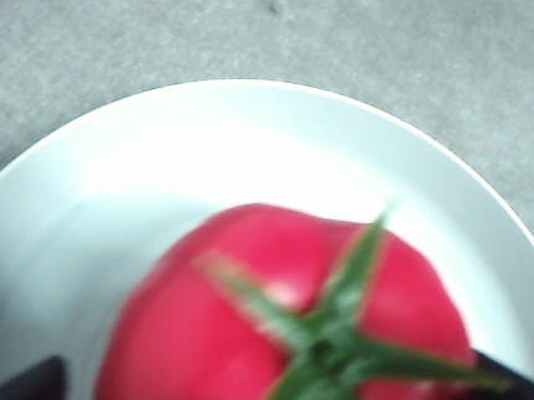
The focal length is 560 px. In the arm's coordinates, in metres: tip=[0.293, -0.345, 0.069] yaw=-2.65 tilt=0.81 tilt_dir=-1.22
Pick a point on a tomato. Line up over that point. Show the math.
Tomato: at (283, 368)
Where the gripper would land: (271, 367)
Offset right in the picture ≈ -0.003 m
Offset up in the picture ≈ -0.006 m
Picture right, in the arm's axes = (cos(yaw), sin(yaw)) = (cos(-2.65), sin(-2.65)) = (-0.882, -0.472)
Picture up, in the arm's axes = (-sin(yaw), cos(yaw)) = (0.472, -0.882)
Move = offset right × picture right + offset up × picture up = -0.003 × (-0.882, -0.472) + (-0.006) × (0.472, -0.882) = (0.000, 0.007) m
Target = tip + move = (0.293, -0.345) + (0.000, 0.007) = (0.293, -0.338) m
Distance to move = √(0.000² + 0.007²) = 0.007 m
Lined up to begin with (within 0.02 m)? 0.007 < 0.02, so yes
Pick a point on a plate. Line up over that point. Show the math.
Plate: at (172, 145)
Where the gripper would land: (271, 367)
Offset right in the picture ≈ -0.027 m
Offset up in the picture ≈ 0.075 m
Picture right, in the arm's axes = (cos(yaw), sin(yaw)) = (cos(-2.65), sin(-2.65)) = (-0.882, -0.472)
Picture up, in the arm's axes = (-sin(yaw), cos(yaw)) = (0.472, -0.882)
Move = offset right × picture right + offset up × picture up = -0.027 × (-0.882, -0.472) + 0.075 × (0.472, -0.882) = (0.059, -0.053) m
Target = tip + move = (0.293, -0.345) + (0.059, -0.053) = (0.352, -0.398) m
Distance to move = √(0.059² + (-0.053)²) = 0.079 m
Lined up to begin with (within 0.02 m)? 0.079 ≥ 0.02, so no
